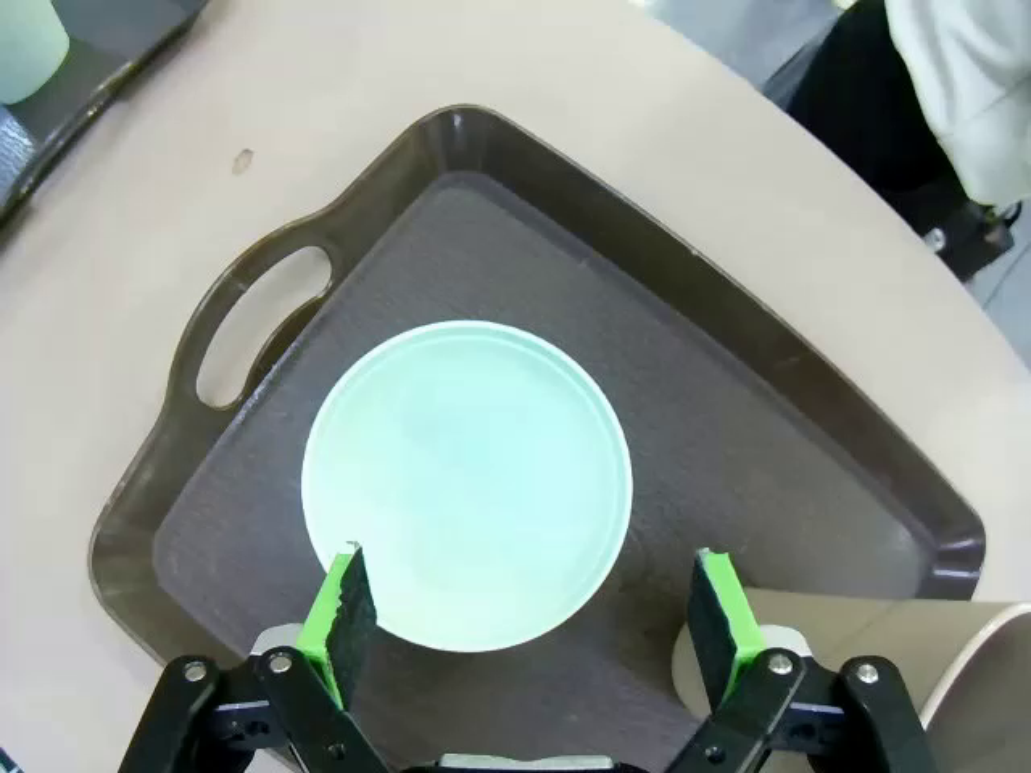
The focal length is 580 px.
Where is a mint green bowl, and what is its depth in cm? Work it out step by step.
Location: (467, 454)
Endpoints: (356, 364), (582, 603)
Span in the image = √((582 − 356)² + (603 − 364)²) = 329 px
Actual span ≈ 11.1 cm
Depth = focal length × actual span ÷ span in the image = 580 × 11.1 ÷ 329 = 19.6 cm
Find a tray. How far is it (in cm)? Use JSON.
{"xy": [764, 459], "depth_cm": 26.5}
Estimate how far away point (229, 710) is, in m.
0.081
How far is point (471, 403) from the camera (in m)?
0.201
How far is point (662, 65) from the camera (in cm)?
30.3
